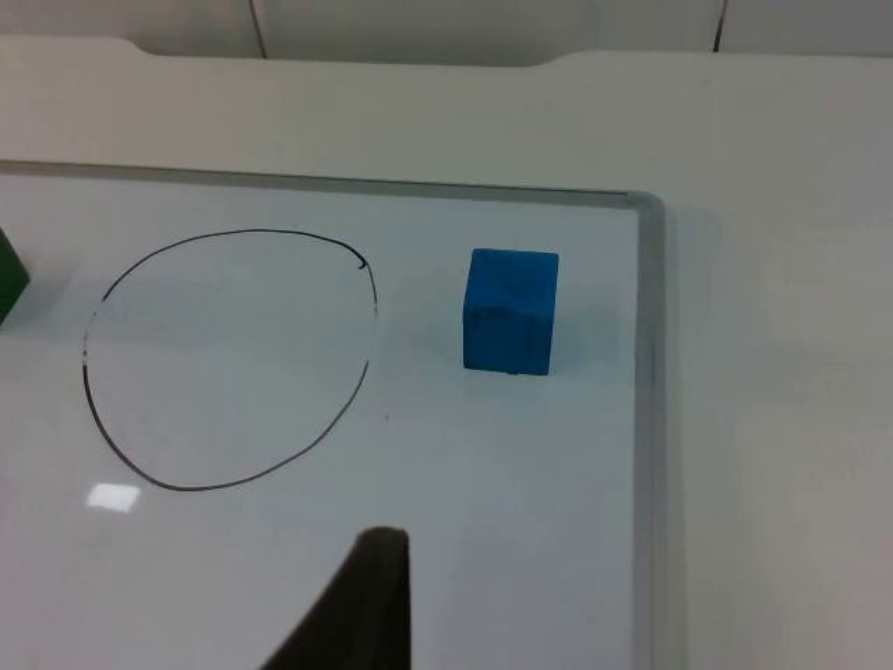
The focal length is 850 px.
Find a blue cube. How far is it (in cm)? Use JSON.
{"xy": [509, 292], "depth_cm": 45.1}
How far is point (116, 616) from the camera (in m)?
0.399
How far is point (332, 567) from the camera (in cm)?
40.7
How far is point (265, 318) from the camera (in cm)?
52.1
